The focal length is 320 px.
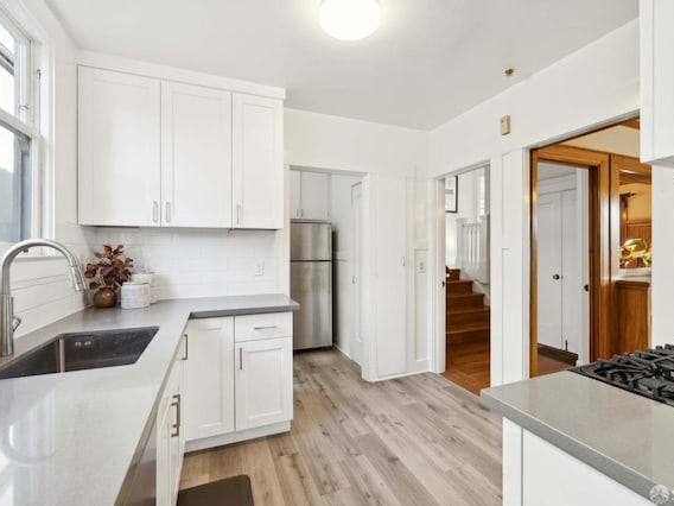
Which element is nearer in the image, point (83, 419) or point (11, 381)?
point (83, 419)

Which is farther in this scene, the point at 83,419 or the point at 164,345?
the point at 164,345

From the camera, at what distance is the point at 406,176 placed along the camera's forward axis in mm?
3252

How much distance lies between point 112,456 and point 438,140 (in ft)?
10.9

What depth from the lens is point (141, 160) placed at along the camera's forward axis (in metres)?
2.18

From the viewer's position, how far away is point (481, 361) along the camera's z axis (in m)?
3.57

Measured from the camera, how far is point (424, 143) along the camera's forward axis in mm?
3352

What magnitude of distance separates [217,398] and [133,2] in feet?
7.28

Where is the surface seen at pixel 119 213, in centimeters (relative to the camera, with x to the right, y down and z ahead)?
(-138, -25, 213)

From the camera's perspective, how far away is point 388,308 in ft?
10.4

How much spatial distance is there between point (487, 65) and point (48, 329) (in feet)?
9.46

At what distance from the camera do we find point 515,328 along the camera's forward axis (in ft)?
7.68

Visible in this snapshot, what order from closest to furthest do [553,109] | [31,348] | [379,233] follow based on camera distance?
[31,348], [553,109], [379,233]

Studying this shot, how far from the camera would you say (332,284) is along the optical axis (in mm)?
4381

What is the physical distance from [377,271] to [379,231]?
15.5 inches

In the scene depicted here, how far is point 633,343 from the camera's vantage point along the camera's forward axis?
290cm

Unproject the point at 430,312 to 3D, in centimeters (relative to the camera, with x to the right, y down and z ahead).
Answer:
(98, 62, 333)

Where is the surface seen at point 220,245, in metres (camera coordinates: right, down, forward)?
(-0.92, -0.06, 2.61)

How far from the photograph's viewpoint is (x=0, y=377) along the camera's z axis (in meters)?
1.08

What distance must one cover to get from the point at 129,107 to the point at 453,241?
4.84m

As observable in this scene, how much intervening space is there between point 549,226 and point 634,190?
1785 mm

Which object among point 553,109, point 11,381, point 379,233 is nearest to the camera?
point 11,381

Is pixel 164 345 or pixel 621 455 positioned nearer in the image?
pixel 621 455
